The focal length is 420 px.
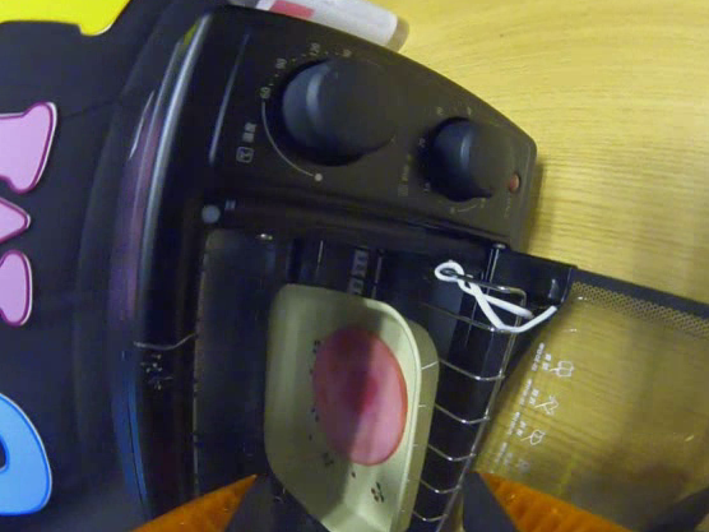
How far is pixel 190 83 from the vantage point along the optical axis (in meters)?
0.10

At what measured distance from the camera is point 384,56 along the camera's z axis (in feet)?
0.46

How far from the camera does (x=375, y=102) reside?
12.6 cm

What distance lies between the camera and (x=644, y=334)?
16.7cm

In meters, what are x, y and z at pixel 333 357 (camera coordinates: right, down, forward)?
(-0.011, 0.056, 0.218)

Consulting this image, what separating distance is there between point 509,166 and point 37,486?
85.2 cm

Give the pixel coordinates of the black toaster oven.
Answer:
[194, 222]

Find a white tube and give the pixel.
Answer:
(309,0)

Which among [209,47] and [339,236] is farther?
[339,236]

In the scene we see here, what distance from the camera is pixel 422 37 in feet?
1.02

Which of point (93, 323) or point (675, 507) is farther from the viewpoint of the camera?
point (93, 323)

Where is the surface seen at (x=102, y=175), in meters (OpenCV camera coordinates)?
(-0.379, -0.170, 0.542)

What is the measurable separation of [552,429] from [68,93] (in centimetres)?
75.5

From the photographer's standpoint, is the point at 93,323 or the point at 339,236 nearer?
the point at 339,236

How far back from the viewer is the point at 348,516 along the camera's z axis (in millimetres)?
184

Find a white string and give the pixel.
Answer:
(452, 273)

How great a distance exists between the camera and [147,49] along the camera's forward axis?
54.0cm

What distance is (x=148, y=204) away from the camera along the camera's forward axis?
10.8cm

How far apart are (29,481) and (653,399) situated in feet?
2.83

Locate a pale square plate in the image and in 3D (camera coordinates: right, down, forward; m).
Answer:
(309, 402), at (-0.027, 0.093, 0.236)

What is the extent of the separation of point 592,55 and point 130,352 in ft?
0.94

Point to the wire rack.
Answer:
[468,402]
